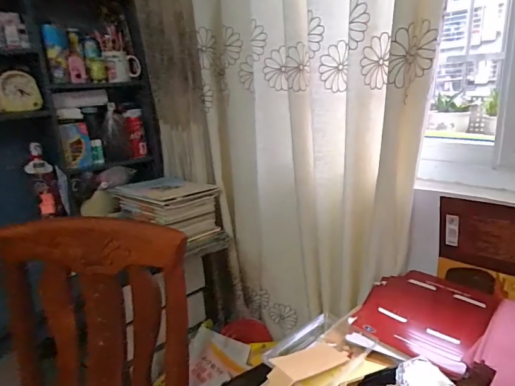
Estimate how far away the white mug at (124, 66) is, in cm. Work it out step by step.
Edge pixels: (105, 66), (141, 66)
Actual size ~ 12.1 cm
Size in the image = 141 - 105 = 36 px
Focal length ~ 380 px
Distance from the camera = focal length * actual size / size in the image = 380 * 12.1 / 36 = 127.7 cm
